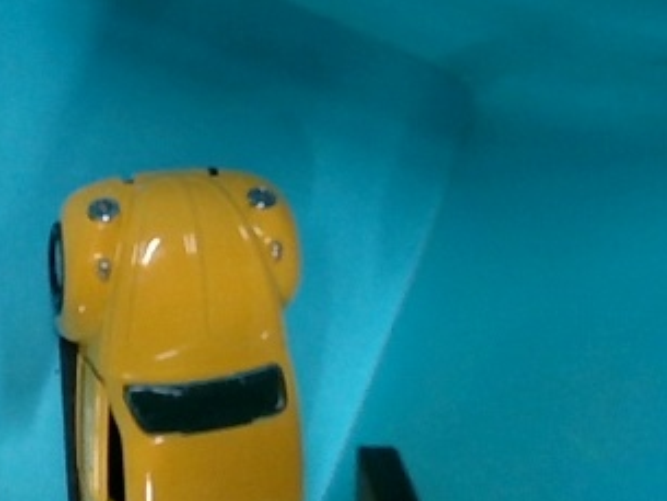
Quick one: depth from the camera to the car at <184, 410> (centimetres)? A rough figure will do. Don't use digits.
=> fifteen centimetres
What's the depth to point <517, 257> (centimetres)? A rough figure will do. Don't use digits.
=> eighteen centimetres
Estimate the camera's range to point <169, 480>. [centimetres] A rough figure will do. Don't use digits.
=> fifteen centimetres
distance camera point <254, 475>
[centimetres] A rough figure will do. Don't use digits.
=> sixteen centimetres
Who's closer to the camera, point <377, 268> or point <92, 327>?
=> point <92, 327>
